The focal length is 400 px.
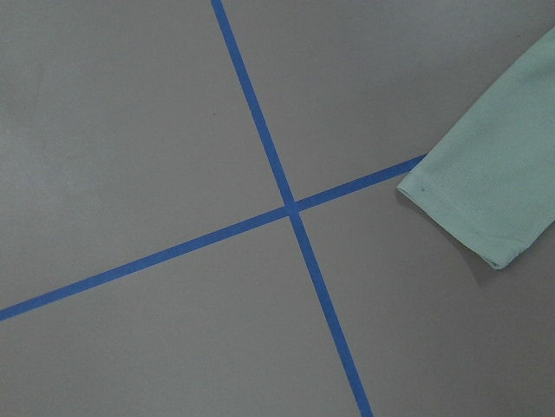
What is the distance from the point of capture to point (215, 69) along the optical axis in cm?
39.5

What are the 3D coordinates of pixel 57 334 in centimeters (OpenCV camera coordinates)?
(-20.7, 11.7, 37.9)

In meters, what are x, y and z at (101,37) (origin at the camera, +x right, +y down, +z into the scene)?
(-0.178, -0.175, 0.407)

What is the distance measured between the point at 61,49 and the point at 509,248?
1.536 feet

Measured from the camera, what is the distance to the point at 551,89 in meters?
0.367

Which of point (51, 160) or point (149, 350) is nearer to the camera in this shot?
point (149, 350)

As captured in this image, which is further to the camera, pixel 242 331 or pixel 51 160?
pixel 51 160

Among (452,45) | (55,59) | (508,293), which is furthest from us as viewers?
(55,59)

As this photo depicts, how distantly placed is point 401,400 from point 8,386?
1.192ft

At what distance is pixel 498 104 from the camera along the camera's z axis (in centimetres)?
36.9

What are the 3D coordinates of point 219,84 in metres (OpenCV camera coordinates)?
(-0.057, -0.123, 0.393)

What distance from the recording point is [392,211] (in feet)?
1.207

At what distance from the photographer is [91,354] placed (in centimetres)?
37.5

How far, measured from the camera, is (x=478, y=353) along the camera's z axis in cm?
35.0

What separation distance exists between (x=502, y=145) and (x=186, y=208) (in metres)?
0.296

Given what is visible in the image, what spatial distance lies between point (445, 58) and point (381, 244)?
18.5cm

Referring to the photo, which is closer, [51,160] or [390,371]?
[390,371]

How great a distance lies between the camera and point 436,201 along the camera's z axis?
1.184 feet

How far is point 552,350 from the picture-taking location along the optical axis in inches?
13.59

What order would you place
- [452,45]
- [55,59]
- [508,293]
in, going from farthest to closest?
[55,59] > [452,45] > [508,293]

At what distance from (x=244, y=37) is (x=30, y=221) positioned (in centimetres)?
27.5

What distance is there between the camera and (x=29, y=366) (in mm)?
378

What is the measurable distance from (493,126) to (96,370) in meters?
0.428
